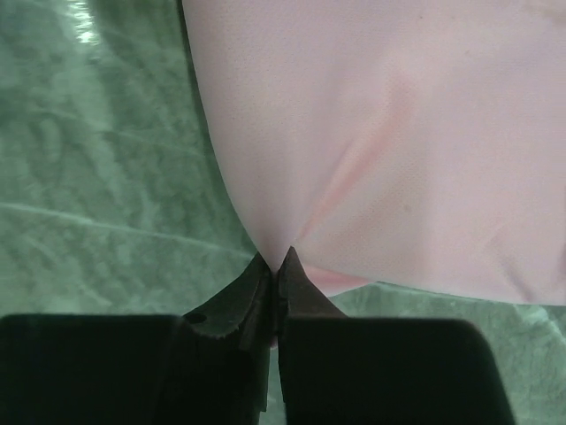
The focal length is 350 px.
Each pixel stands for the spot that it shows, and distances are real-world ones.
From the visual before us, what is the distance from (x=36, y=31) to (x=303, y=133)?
0.342 feet

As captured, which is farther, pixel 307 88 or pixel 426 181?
pixel 426 181

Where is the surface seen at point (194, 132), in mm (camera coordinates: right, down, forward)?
(-40, -32, 143)

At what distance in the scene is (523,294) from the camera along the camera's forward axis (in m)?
0.201

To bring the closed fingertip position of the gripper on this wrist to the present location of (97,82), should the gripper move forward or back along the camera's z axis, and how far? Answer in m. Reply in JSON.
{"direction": "back", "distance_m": 0.018}

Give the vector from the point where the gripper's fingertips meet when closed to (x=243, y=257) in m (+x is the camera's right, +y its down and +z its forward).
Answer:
(-0.017, 0.004, 0.016)

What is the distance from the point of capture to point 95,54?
12.8 cm

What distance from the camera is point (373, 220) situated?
16.8cm

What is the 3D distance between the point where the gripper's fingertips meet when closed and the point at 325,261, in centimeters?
3.2

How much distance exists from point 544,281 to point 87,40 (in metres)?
0.255

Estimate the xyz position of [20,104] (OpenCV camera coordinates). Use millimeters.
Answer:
(-101, -40, 129)

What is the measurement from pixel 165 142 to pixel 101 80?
0.105 ft

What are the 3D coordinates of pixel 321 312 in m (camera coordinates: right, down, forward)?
(0.007, 0.023, 0.080)

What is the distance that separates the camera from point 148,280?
0.160m

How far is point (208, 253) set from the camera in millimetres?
161

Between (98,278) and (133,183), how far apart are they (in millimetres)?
48

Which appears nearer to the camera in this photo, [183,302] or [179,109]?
[179,109]

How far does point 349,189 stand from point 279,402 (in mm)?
109

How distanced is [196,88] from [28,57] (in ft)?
0.195

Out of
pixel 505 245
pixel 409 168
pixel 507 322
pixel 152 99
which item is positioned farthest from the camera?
pixel 507 322

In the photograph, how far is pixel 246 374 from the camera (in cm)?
6.2

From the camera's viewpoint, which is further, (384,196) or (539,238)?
(539,238)

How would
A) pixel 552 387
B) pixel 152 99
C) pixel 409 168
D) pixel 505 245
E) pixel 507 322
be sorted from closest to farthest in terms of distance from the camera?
pixel 152 99
pixel 409 168
pixel 505 245
pixel 507 322
pixel 552 387

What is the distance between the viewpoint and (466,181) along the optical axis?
0.170 m

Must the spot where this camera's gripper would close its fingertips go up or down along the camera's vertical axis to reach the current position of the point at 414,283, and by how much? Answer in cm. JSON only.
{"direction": "down", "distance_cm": 2.0}

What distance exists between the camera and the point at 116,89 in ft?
0.437

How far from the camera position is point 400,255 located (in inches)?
6.97
